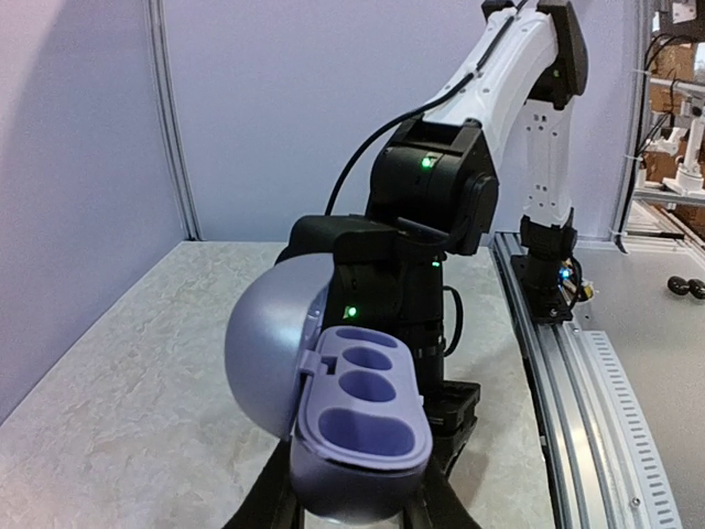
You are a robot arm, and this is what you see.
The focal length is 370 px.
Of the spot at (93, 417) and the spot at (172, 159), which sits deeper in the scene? the spot at (172, 159)
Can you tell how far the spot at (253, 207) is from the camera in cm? Depth: 85.8cm.
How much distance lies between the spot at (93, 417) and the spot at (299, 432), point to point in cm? Approximately 49.4cm.
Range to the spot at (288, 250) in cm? The spot at (288, 250) sits about 21.2cm away.
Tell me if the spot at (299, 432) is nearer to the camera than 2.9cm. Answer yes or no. no
